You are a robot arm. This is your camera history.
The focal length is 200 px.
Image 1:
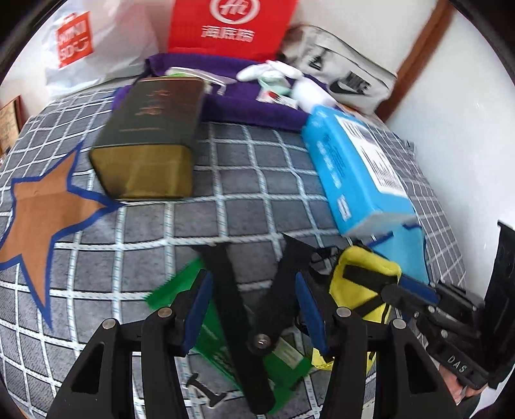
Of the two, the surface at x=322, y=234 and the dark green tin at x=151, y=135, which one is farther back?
The surface at x=322, y=234
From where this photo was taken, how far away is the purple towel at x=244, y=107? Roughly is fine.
0.20 m
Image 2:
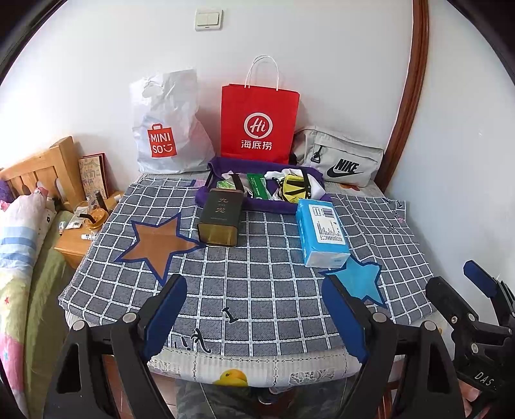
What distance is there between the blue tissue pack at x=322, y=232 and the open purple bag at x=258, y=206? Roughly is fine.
0.17 m
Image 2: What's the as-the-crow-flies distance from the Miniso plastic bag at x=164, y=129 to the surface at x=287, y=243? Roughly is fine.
0.43 m
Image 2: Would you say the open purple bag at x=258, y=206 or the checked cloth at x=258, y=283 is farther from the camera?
The open purple bag
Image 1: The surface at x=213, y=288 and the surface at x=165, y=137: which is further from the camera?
The surface at x=213, y=288
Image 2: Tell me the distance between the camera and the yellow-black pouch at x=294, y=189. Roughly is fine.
0.53 m
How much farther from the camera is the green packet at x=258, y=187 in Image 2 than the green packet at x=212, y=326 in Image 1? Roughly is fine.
0.44 m
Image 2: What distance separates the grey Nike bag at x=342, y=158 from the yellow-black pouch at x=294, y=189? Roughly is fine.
0.23 m
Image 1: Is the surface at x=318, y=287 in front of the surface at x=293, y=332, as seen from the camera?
Yes
